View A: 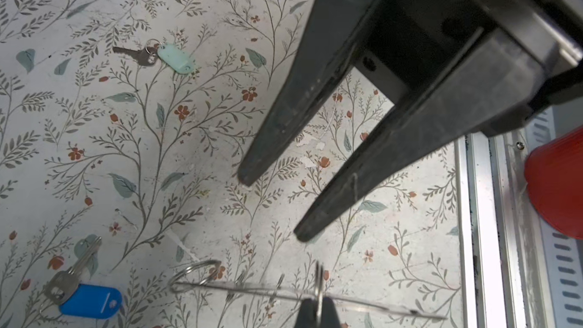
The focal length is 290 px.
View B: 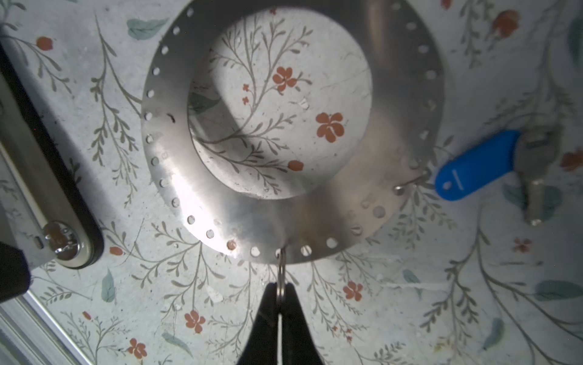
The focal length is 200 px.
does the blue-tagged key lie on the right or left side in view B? Right
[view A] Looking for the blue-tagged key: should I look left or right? Left
